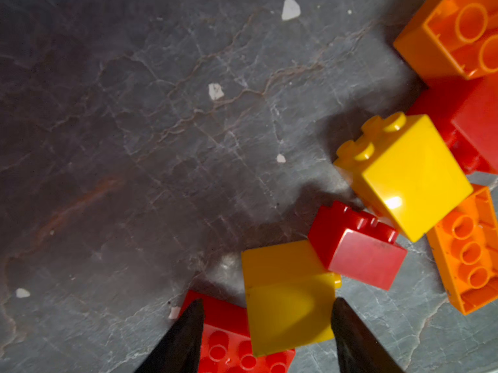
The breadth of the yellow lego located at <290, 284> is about 3.8 centimeters.
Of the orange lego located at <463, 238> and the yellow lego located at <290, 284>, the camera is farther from the orange lego.
